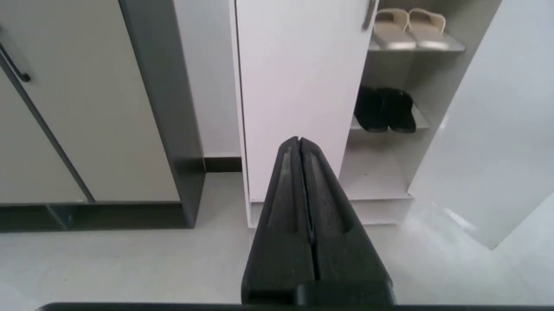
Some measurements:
<question>Find the distance between the floor seen at (130, 258) and the camera.
A) 75.6 in
B) 36.9 in
C) 52.8 in
D) 108.2 in</question>
<answer>B) 36.9 in</answer>
<question>What's the z-distance of point (96, 89) from the camera?
A) 24.8 in
B) 12.5 in
C) 98.3 in
D) 49.4 in</question>
<answer>A) 24.8 in</answer>
<question>Do you think point (530, 61) or point (188, 78) is closer to the camera?
A) point (530, 61)
B) point (188, 78)</question>
<answer>A) point (530, 61)</answer>
<question>Depth check: is point (37, 92) in front of point (215, 119) from the camera's point of view?
A) No
B) Yes</question>
<answer>B) Yes</answer>
<question>Range to point (504, 67)?
A) 65.9 in
B) 110.1 in
C) 39.5 in
D) 23.7 in</question>
<answer>D) 23.7 in</answer>
<question>What's the depth to point (223, 190)?
A) 44.5 in
B) 88.4 in
C) 22.3 in</question>
<answer>A) 44.5 in</answer>
<question>What distance is there between point (215, 119) and the floor seen at (130, 258)?
A) 8.9 in
B) 34.4 in
C) 14.0 in
D) 21.9 in</question>
<answer>D) 21.9 in</answer>
<question>Point (223, 190) to point (530, 61), how far?
A) 37.9 in
B) 18.1 in
C) 4.1 in
D) 8.6 in</question>
<answer>A) 37.9 in</answer>
